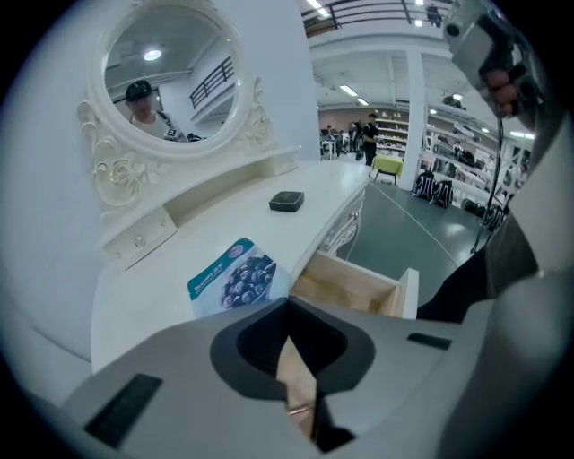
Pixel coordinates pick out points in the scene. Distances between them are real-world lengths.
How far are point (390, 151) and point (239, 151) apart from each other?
5.827 meters

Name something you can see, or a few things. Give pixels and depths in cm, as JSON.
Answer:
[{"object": "wooden drawer", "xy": [359, 290], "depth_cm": 23.8}, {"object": "black compact", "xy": [287, 201], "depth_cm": 28.2}]

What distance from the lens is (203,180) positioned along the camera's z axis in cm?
30.0

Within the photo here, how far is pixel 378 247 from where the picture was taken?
41.33 inches

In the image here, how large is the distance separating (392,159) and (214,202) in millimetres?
3334

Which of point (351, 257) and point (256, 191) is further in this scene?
point (351, 257)

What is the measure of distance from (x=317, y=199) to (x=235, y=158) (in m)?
0.353

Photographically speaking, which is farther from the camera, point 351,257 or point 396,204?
point 396,204

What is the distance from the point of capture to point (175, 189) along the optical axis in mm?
262

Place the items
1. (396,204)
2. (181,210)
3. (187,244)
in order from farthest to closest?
(396,204), (181,210), (187,244)

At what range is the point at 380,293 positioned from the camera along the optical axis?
21.0 cm

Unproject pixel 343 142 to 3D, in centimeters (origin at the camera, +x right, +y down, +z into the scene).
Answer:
(219.0, -338.5, 438.5)

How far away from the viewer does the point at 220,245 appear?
0.757 feet

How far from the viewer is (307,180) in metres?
0.428

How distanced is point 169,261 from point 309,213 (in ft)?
0.971

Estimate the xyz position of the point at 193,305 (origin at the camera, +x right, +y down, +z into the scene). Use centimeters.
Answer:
(-11.9, 9.7, 14.3)

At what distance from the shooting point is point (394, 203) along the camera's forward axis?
156.9 cm

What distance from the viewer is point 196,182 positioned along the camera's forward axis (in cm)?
28.8
